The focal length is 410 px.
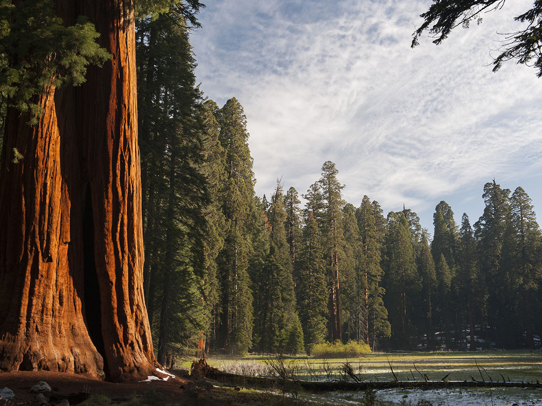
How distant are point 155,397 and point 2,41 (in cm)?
630

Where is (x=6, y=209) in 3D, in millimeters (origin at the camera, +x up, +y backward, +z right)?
(-109, -6966, -4530)

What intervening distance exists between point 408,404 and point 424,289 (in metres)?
55.9

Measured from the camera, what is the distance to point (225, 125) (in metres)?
38.3

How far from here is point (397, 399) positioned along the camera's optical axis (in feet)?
34.5

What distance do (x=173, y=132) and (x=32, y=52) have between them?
368 inches

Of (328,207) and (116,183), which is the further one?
(328,207)

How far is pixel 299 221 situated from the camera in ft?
183

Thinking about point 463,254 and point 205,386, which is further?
point 463,254

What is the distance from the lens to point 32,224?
684 cm

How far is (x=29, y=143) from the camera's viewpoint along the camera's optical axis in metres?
7.09

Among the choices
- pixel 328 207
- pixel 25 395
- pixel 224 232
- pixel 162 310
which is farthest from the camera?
pixel 328 207

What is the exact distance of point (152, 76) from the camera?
16478mm

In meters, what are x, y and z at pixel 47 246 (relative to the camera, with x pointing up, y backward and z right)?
(-0.75, -6.91, -3.80)

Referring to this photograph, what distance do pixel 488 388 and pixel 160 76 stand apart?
617 inches

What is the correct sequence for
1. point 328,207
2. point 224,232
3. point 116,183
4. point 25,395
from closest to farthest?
point 25,395
point 116,183
point 224,232
point 328,207

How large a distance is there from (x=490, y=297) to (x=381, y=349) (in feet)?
51.0

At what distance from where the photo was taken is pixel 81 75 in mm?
7349

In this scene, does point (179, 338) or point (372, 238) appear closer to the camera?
point (179, 338)

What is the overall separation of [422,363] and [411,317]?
124ft

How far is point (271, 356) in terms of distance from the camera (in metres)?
32.8

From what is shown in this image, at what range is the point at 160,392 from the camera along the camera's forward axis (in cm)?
610

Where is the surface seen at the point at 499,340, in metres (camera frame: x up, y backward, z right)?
(-17.78, -53.51, 29.38)
